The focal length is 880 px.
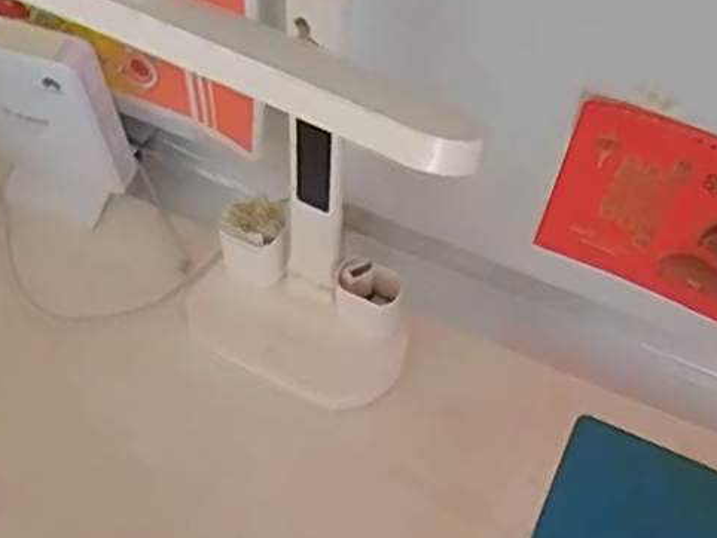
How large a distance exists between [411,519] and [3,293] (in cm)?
34.1

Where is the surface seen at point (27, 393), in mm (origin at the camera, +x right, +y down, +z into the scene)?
(-233, 88, 620)

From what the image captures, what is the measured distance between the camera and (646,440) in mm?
635

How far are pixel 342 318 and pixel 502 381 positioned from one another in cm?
12.5

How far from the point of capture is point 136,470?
0.61 m

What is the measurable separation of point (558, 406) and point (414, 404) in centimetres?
10.7

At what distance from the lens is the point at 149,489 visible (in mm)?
604

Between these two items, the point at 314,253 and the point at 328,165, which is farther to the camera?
the point at 314,253

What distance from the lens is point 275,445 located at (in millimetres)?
624

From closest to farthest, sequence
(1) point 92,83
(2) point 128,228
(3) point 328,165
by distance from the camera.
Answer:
(3) point 328,165, (1) point 92,83, (2) point 128,228

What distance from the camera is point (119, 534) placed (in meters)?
0.59

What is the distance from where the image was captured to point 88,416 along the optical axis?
24.19 inches

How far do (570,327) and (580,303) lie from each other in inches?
0.79

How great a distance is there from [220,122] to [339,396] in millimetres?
220

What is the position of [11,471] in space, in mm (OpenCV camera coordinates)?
(-238, 140, 600)

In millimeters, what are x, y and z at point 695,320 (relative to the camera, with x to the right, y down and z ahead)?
(256, 39, 663)

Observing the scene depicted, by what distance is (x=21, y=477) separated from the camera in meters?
0.60

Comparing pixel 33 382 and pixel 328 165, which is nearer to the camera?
pixel 328 165

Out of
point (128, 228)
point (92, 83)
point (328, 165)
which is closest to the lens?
point (328, 165)

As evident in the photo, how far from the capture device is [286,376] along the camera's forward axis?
63.9 cm

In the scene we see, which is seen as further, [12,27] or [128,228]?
[128,228]

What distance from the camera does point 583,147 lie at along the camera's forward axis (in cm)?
53.8

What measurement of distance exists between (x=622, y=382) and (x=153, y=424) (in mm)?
351
